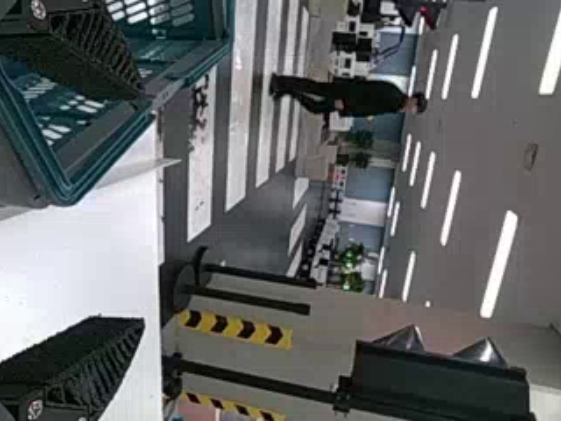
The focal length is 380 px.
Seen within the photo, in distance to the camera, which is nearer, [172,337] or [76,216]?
[76,216]

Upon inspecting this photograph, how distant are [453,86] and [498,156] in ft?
11.395

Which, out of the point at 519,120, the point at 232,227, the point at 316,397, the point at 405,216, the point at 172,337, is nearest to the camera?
the point at 316,397

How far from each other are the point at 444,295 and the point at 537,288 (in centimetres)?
274.1

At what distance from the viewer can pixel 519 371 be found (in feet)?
5.168

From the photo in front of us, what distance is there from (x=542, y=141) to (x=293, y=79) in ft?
9.292

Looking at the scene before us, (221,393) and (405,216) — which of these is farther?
(405,216)

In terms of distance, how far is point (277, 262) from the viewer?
6.265 meters

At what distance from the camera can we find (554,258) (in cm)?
294.7

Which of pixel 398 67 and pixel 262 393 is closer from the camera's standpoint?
pixel 262 393

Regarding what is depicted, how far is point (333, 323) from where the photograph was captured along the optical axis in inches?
104.77

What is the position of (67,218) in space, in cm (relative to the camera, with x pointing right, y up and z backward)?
(-24.0, -0.9, -43.0)

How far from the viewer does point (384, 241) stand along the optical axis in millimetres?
12905

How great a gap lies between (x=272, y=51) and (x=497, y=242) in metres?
3.221

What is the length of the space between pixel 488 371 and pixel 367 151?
11.934 m

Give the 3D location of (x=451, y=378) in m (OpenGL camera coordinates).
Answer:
(0.727, -0.713, -1.597)

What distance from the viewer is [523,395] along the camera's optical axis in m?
1.535

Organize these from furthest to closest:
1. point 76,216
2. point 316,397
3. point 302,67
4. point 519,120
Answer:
point 302,67 → point 519,120 → point 316,397 → point 76,216

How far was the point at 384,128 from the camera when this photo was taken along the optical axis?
12.837 meters

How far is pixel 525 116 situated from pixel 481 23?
2962mm

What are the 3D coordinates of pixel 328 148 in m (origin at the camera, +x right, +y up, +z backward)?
(1.032, 1.329, -8.103)

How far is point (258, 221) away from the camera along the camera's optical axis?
179.23 inches

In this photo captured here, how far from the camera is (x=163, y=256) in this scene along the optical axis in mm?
2307
